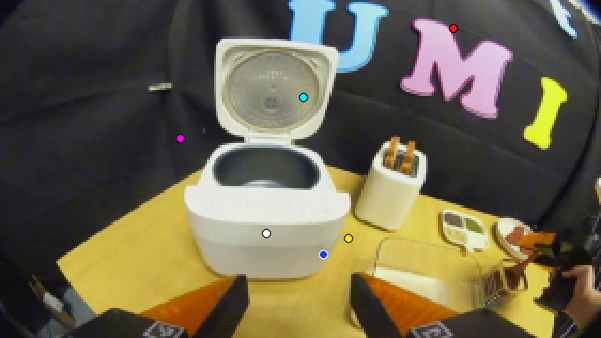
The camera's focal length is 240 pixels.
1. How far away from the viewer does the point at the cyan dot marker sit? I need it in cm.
Looks like 46.9 cm.
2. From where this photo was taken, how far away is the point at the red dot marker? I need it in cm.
I'd say 47.1 cm.
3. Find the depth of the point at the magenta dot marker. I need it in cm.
89.0 cm.
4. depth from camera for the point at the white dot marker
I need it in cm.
26.1 cm from the camera.
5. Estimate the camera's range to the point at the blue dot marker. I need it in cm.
Depth: 31.5 cm.
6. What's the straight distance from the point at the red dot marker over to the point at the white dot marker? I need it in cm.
Best guess: 79.2 cm.
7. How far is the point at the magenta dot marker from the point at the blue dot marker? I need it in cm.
About 83.9 cm apart.
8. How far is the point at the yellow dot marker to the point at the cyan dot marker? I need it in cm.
It comes to 35.2 cm.
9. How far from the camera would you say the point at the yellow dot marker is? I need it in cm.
47.9 cm, roughly.
